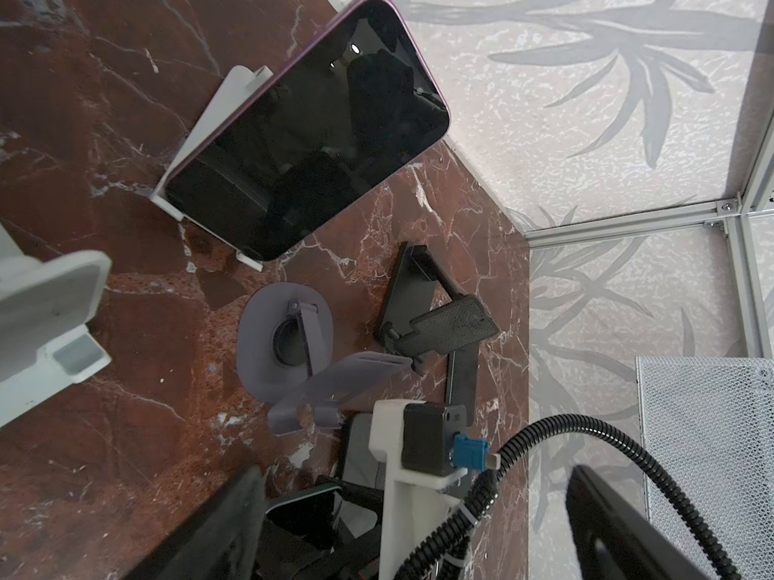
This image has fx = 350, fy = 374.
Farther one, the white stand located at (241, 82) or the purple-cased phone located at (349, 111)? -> The white stand
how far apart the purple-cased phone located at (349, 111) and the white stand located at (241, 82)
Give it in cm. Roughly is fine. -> 12 centimetres
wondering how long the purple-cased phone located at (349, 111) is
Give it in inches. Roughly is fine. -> 6 inches
